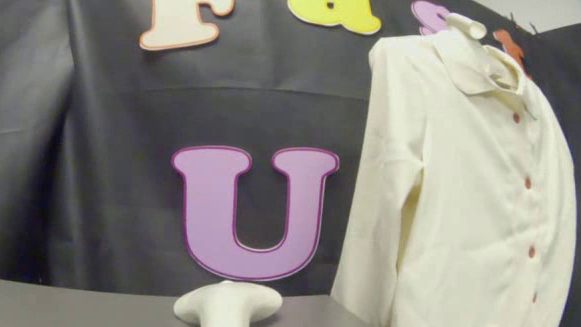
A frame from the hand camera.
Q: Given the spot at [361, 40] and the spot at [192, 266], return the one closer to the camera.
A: spot at [192, 266]
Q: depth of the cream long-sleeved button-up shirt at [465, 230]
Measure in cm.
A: 31
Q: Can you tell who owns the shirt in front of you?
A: No, I can't tell who owns the shirt just from what I see.
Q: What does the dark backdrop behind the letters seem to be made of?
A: It seems to be made of fabric, as it hangs with creases and folds.
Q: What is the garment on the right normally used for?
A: Wearing on the upper body.
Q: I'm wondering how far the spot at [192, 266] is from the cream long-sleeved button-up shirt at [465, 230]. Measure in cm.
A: 50
